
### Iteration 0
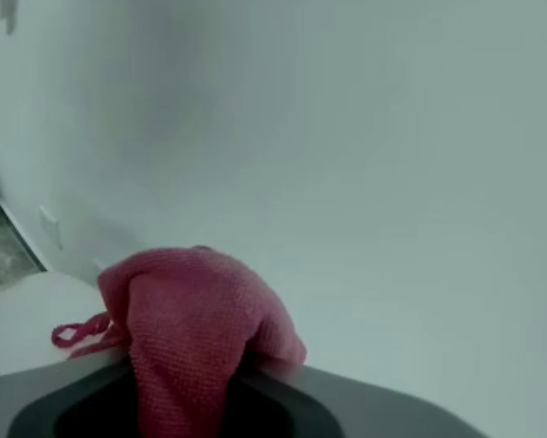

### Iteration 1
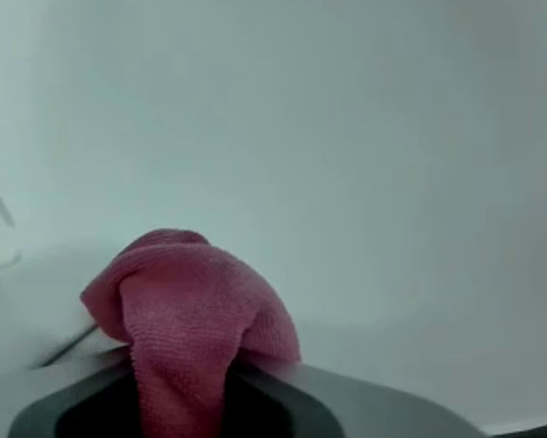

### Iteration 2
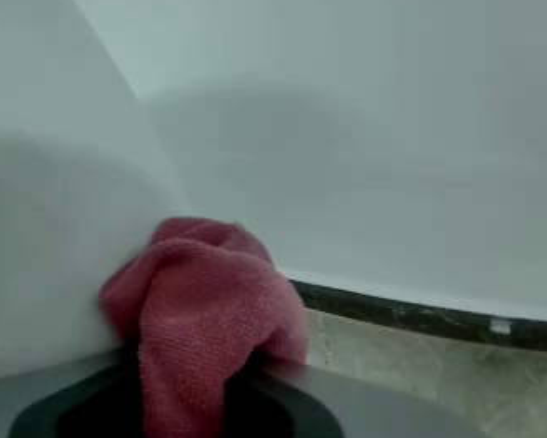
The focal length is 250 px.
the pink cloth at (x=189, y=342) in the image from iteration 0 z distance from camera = 7.5 cm.
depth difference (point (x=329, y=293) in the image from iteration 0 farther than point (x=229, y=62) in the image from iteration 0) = 4.7 cm.

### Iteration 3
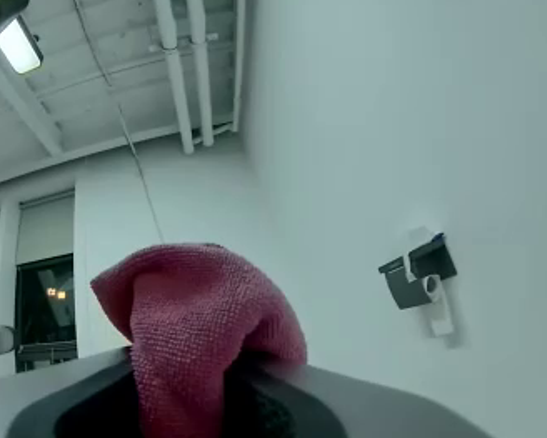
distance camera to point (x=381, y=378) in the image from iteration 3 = 94.2 cm.
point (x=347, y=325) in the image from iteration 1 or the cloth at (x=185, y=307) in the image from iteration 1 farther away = Point (x=347, y=325) in the image from iteration 1.

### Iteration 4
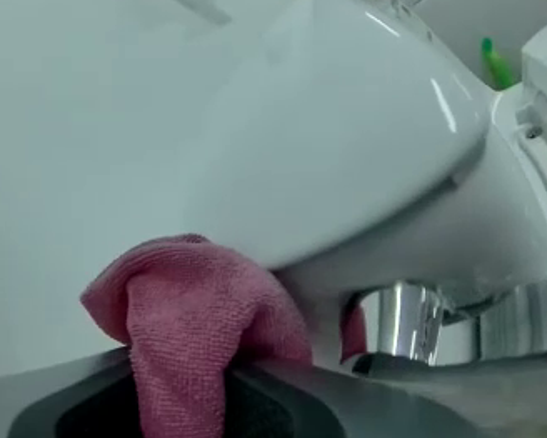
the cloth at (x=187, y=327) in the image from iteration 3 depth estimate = 7.5 cm.
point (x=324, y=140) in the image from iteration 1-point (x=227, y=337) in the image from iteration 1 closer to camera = Point (x=227, y=337) in the image from iteration 1.

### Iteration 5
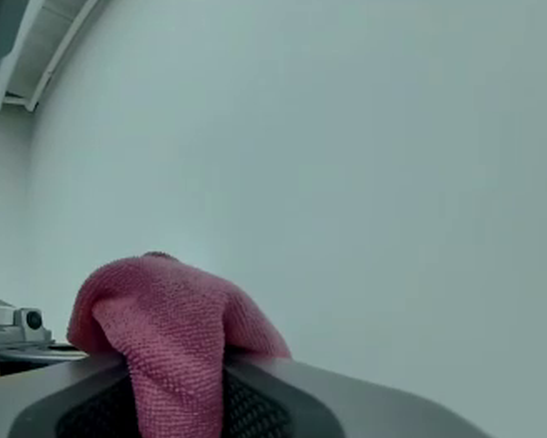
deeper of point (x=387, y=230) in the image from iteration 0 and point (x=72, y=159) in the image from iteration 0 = Point (x=72, y=159) in the image from iteration 0.
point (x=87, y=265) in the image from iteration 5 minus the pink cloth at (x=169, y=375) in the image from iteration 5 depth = 50.5 cm.
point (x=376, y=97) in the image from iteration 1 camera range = 18.7 cm.
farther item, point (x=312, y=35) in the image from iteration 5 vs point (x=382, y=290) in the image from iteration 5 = Point (x=312, y=35) in the image from iteration 5.
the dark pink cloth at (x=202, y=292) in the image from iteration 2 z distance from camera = 8.7 cm.
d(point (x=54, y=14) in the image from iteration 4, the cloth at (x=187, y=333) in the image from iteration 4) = 53.9 cm.
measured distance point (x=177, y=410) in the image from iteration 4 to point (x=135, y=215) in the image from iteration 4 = 25.5 cm.
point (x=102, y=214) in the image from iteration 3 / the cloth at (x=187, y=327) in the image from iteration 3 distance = 204.2 cm.
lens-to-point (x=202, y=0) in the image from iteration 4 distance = 51.8 cm.
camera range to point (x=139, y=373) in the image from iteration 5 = 7.1 cm.
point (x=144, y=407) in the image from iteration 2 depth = 6.6 cm.
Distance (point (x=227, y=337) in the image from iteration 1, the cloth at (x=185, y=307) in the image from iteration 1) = 1.8 cm.
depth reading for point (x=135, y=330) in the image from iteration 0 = 7.4 cm.
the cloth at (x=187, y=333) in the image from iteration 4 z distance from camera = 7.6 cm.
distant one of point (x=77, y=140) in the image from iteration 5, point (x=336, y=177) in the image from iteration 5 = Point (x=77, y=140) in the image from iteration 5.
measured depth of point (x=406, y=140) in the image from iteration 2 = 21.7 cm.
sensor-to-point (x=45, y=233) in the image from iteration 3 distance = 160.7 cm.
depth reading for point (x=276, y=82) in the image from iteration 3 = 131.6 cm.
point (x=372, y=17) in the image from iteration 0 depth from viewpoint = 14.1 cm.
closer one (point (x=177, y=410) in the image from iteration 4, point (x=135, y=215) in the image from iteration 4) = Point (x=177, y=410) in the image from iteration 4.
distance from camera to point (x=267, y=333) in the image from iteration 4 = 9.4 cm.
